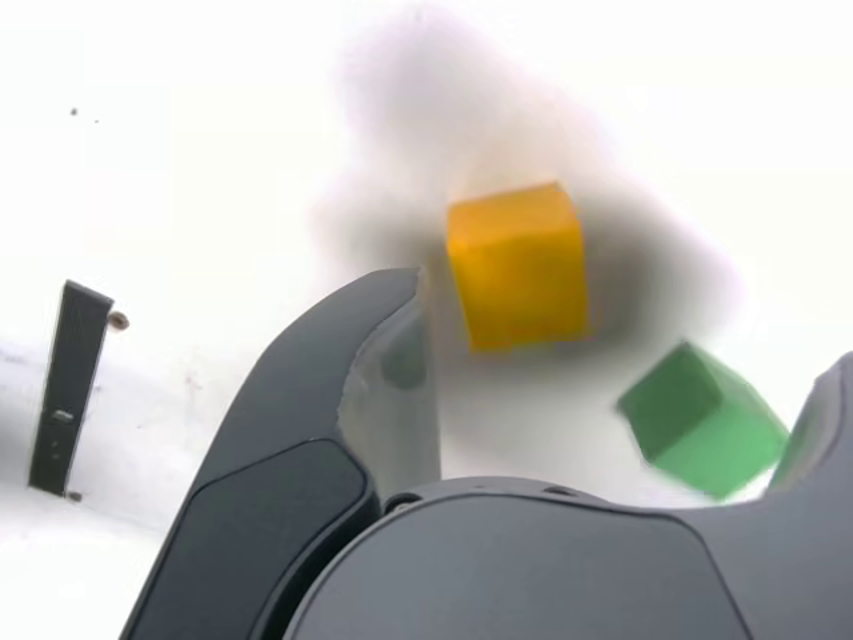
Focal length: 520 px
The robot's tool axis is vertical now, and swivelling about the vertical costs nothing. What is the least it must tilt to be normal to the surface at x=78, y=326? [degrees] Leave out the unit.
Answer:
0
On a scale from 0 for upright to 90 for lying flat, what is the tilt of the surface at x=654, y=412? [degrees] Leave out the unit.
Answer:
1
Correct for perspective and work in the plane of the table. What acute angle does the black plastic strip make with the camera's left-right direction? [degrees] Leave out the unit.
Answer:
61
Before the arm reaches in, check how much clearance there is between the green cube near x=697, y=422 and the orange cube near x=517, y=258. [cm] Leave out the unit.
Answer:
6.0
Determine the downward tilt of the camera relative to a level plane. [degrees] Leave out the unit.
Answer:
58
